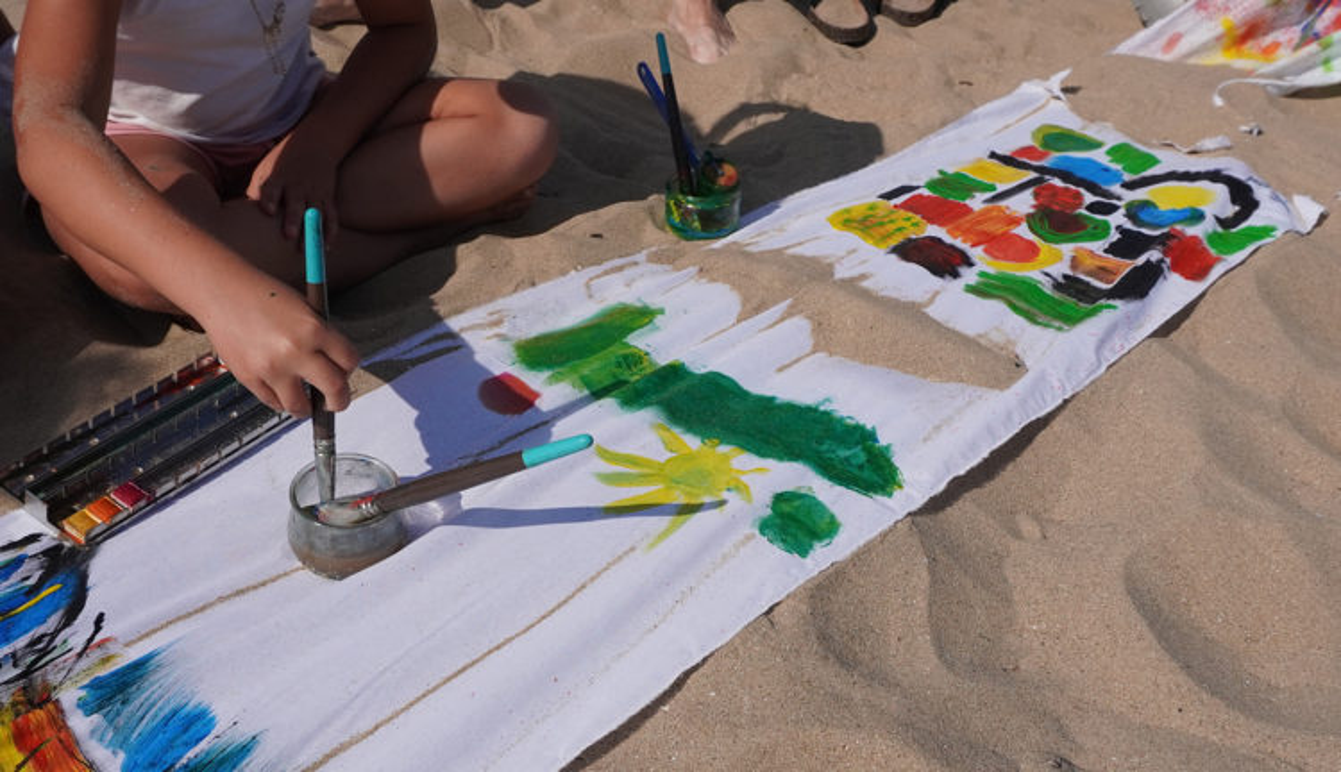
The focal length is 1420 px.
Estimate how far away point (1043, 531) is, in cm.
108.8
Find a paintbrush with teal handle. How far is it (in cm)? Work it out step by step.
Location: (317, 395)
Edges: (313, 209), (324, 499)
Size in pixels = √((324 − 313)² + (499 − 209)²) = 290 px
True size ≈ 19.0 cm
Depth = focal length × true size ÷ size in pixels = 1420 × 19.0 ÷ 290 = 93.0 cm
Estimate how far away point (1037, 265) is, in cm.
137.1
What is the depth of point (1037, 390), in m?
1.198
